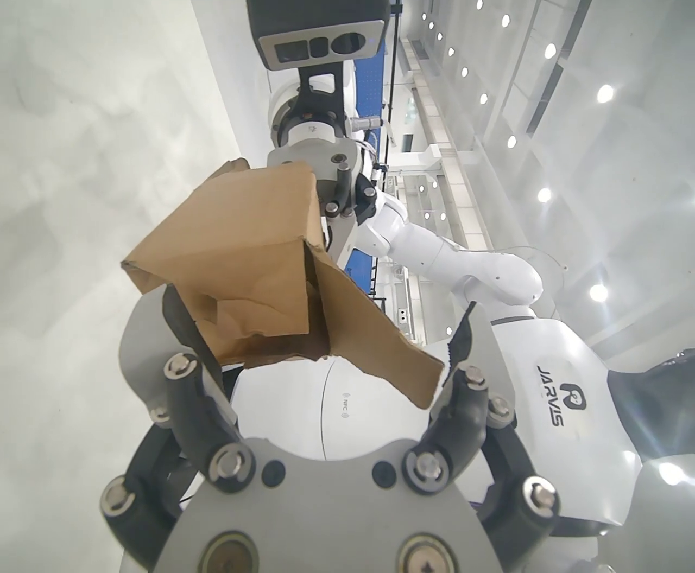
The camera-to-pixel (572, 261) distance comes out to 3.7 m.
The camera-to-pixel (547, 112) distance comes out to 3.8 m.
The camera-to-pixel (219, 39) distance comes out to 1.6 m.
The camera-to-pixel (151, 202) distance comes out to 0.3 m.
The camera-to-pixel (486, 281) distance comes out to 0.5 m.
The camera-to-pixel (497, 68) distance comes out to 4.5 m.
